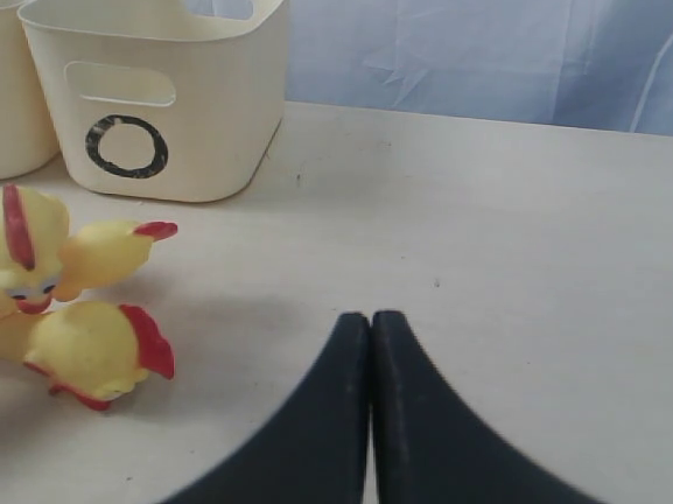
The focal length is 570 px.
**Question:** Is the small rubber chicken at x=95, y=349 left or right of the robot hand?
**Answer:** Left.

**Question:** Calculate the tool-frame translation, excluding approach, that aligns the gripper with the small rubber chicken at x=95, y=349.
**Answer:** Left: 0.138 m and down: 0.102 m.

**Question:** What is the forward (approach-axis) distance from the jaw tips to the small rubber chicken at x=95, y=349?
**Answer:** ~0.150 m.

